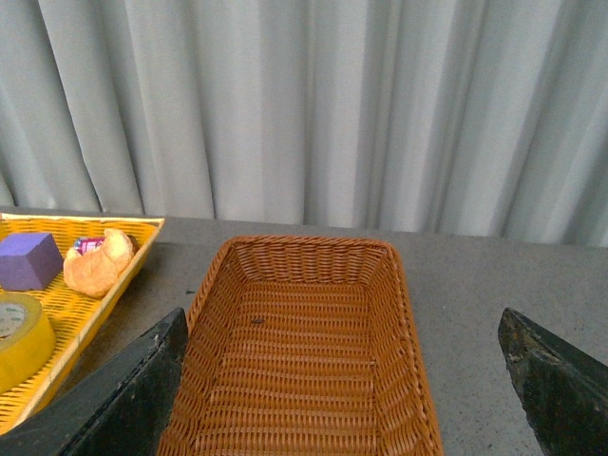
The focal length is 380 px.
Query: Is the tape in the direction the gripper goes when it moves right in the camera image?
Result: no
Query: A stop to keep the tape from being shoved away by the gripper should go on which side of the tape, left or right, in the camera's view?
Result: left
